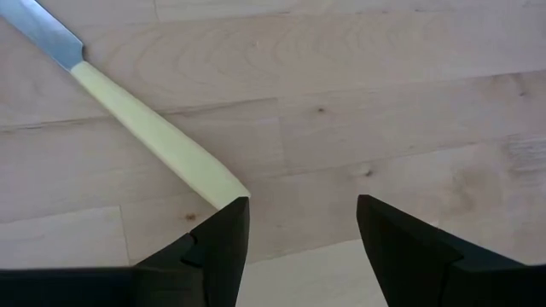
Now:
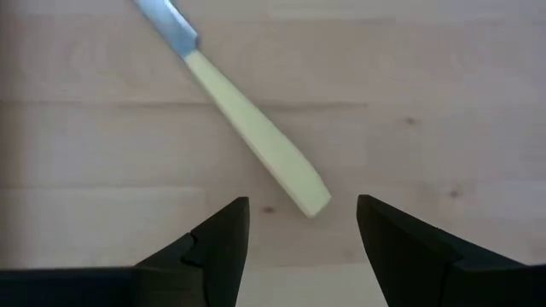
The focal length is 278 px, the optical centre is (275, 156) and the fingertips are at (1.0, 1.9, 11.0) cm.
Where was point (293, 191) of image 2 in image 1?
[209, 196]
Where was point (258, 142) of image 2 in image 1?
[166, 151]
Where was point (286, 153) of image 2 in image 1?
[196, 158]
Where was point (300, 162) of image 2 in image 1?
[212, 166]
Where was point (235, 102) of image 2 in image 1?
[135, 112]
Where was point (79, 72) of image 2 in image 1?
out of view
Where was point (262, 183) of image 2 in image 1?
[179, 192]
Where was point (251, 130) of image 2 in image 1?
[156, 140]
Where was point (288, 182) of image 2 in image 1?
[203, 188]
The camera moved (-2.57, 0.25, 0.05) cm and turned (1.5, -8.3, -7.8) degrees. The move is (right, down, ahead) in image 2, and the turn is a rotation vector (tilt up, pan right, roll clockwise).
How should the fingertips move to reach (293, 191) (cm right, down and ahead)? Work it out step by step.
Match in image 1: (209, 196)
Lens distortion: small
Without the rotation = (209, 196) rotated by (-1.5, 8.3, 7.8) degrees = (245, 196)
Shift in x = 245 - 293 = -48 px
Pixels from centre = 245 - 275 = -30 px
Depth = (focal length * move right - pixels from centre * move ahead) / shift = (278 * (-2.57) - (-30) * 0.05) / (-48) = (-714.46 - (-1.5)) / (-48) = -712.96 / (-48) = 14.9 cm
Right of the camera = (x - centre x) * depth / focal length = (293 - 275) * 14.9 / 278 = 1.0 cm
Down from the camera = (y - centre y) * depth / focal length = (191 - 156) * 14.9 / 278 = 1.9 cm
From the fingertips = (right, down, depth) - fingertips = (1.0, 1.9, 14.9) - (1.0, 1.9, 11.0) = (0.0, 0.0, 3.9) cm
If I closed now, would that point be between the fingertips? no
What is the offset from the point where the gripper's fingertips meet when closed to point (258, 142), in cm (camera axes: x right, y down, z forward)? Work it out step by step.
Match in image 1: (166, 151)
Lens distortion: small
Without the rotation = (166, 151) rotated by (-1.5, 8.3, 7.8) degrees = (211, 147)
Shift in x = 211 - 258 = -47 px
Pixels from centre = 211 - 275 = -64 px
Depth = (focal length * move right - pixels from centre * move ahead) / shift = (278 * (-2.57) - (-64) * 0.05) / (-47) = (-714.46 - (-3.2)) / (-47) = -711.26 / (-47) = 15.1 cm
Right of the camera = (x - centre x) * depth / focal length = (258 - 275) * 15.1 / 278 = -0.9 cm
Down from the camera = (y - centre y) * depth / focal length = (142 - 156) * 15.1 / 278 = -0.8 cm
From the fingertips = (right, down, depth) - fingertips = (-0.9, -0.8, 15.1) - (1.0, 1.9, 11.0) = (-1.9, -2.7, 4.1) cm
If I closed now, would that point be between the fingertips? no
